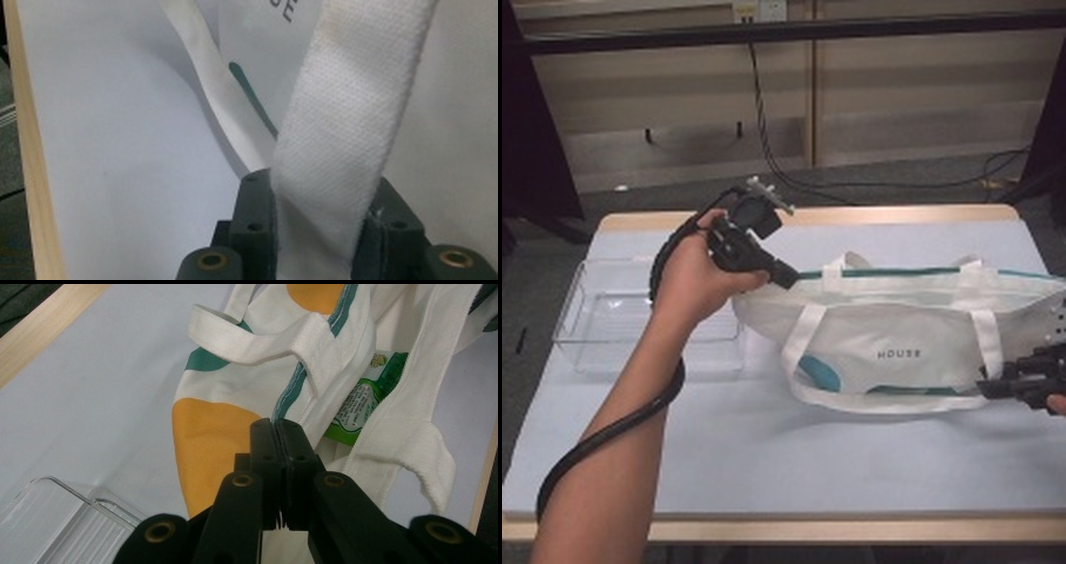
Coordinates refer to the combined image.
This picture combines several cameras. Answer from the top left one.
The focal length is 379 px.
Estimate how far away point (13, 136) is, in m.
1.21
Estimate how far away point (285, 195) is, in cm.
9.3
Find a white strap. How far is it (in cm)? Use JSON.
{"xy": [361, 100], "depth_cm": 7.7}
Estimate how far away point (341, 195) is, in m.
0.09
